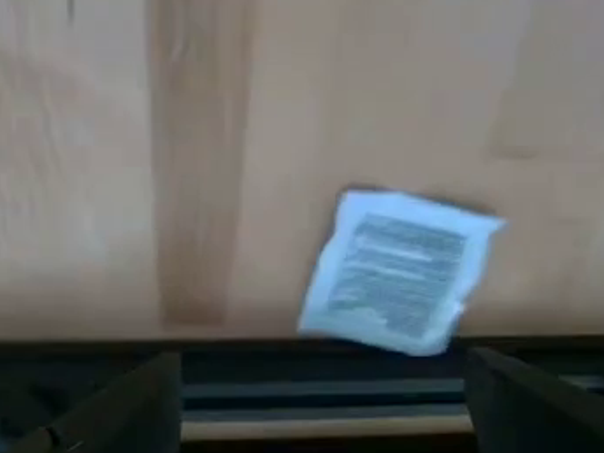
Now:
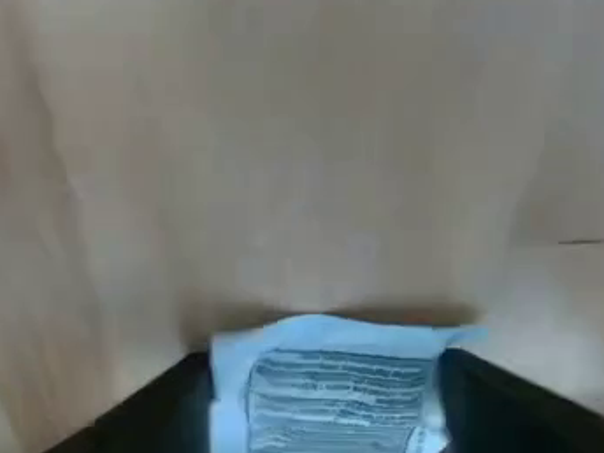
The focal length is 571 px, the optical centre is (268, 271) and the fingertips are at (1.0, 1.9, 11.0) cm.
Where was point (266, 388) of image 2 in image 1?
[359, 244]
